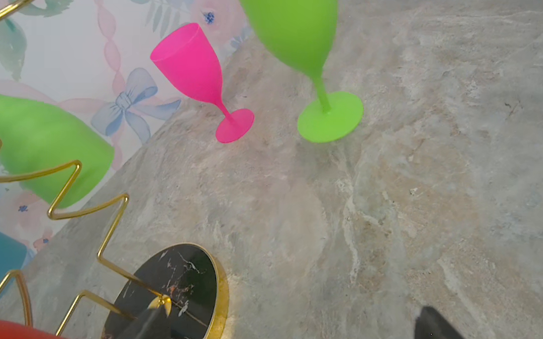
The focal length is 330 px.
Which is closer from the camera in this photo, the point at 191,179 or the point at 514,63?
the point at 514,63

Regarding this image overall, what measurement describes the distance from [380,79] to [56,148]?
1.355 feet

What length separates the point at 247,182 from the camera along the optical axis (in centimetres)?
48.0

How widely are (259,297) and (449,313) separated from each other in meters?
0.182

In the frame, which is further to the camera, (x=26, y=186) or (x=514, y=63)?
(x=514, y=63)

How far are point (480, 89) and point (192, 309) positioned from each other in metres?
0.409

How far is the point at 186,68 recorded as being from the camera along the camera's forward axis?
1.511 feet

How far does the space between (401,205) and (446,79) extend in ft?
0.620

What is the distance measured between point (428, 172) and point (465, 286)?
116 millimetres

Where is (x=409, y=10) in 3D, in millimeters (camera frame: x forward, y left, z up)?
(551, -244, 263)

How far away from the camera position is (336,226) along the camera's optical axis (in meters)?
0.373

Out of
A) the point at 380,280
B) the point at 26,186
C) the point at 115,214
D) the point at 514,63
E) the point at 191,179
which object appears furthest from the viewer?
the point at 115,214

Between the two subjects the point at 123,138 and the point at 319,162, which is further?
the point at 123,138

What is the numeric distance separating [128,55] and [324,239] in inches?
20.45

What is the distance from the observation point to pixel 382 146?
1.336 feet

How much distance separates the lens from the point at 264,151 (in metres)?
0.504

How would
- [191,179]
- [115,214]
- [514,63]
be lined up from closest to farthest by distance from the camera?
[514,63] → [191,179] → [115,214]

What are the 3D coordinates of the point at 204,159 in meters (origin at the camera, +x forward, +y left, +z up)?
(0.560, 0.110, 0.018)

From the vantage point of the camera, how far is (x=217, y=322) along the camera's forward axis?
359mm

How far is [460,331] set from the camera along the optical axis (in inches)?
10.55

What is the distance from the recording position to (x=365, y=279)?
325mm

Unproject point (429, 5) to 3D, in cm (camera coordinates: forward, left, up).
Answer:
(53.3, -27.2, 26.4)

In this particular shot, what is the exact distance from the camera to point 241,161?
1.687 feet
